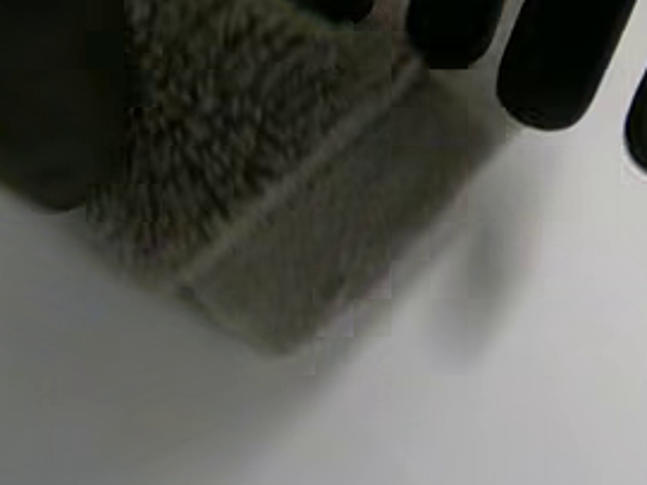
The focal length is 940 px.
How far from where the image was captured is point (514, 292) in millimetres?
180

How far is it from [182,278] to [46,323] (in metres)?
0.021

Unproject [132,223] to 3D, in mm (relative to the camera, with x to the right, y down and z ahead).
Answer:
(-26, -3, 133)

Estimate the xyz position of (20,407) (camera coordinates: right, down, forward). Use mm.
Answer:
(-35, 19, 114)

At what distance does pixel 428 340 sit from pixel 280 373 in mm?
32

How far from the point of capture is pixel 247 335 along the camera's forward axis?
5.43 inches

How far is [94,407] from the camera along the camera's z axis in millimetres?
119

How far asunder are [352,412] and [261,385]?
16 mm

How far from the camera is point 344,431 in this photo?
14.0cm

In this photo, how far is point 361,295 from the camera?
15.6 cm

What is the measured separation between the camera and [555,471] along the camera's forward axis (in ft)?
0.534

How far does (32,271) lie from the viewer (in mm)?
123

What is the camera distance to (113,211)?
0.132m

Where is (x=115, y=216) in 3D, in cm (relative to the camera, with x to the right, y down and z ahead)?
(-2.9, -0.4, 13.2)

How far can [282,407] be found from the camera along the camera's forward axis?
0.136 meters

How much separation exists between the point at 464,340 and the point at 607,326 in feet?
0.147
